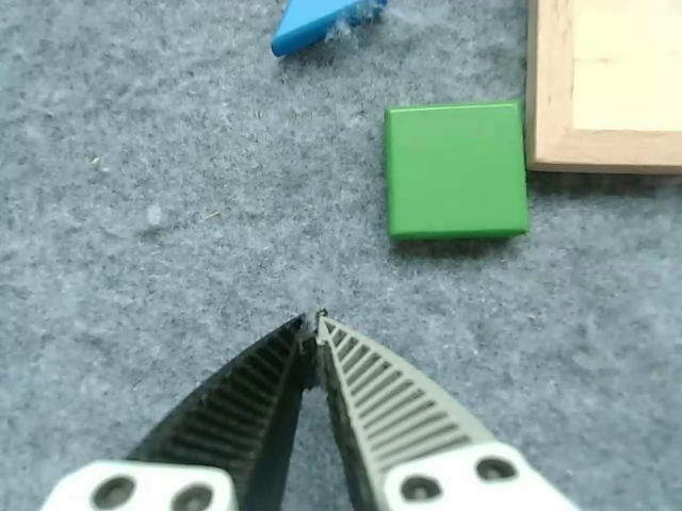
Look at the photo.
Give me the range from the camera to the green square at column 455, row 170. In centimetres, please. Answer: Approximately 12.4 cm.
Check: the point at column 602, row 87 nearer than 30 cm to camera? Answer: Yes
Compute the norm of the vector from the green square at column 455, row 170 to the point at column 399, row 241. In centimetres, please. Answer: About 2.4 cm, straight-line.
